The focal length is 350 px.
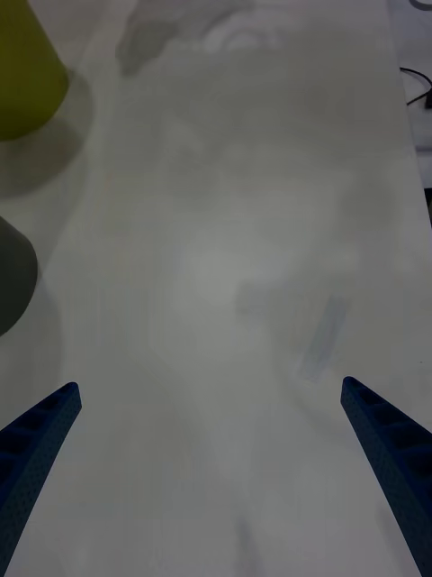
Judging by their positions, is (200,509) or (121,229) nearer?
(200,509)

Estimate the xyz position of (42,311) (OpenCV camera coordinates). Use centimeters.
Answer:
(-19.9, 2.4, 40.7)

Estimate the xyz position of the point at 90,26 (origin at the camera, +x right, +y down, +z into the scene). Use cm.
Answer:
(-19.4, -41.2, 54.7)

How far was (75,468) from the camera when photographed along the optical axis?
0.339m

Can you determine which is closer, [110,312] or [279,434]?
[279,434]

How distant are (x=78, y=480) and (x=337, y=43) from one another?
0.576 m

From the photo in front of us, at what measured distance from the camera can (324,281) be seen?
1.146ft

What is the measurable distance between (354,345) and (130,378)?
8.63 inches

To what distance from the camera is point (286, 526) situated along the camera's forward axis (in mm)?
288

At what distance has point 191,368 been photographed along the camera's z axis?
1.145 feet

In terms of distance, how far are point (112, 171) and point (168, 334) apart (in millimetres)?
227

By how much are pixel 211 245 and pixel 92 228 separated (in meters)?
0.153

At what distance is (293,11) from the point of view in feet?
1.535

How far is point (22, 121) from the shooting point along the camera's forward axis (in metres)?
0.480

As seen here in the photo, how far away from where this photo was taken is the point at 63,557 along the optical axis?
0.316m

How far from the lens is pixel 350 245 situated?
1.167 feet

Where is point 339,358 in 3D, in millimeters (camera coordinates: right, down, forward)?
(115, 62, 325)

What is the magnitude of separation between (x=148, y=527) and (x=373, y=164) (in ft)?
1.373

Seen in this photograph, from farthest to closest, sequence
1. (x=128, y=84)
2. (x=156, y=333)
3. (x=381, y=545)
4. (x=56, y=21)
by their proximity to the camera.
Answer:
(x=56, y=21) → (x=128, y=84) → (x=156, y=333) → (x=381, y=545)

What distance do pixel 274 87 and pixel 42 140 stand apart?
1.072ft

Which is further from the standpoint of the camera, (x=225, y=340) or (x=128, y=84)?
(x=128, y=84)

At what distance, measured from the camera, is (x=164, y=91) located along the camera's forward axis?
0.472 m

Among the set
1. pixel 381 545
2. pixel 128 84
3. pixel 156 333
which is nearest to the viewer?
pixel 381 545
